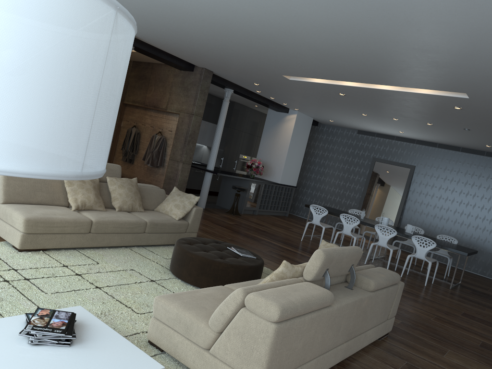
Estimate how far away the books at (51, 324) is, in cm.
253.1
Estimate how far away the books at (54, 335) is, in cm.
254.0
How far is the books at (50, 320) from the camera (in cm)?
253.0
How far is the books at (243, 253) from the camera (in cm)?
498.6
